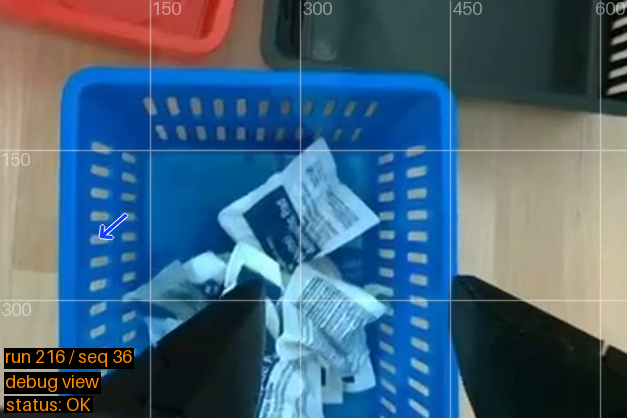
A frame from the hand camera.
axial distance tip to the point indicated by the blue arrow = 5.7cm
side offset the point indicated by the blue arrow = Left 7.3cm
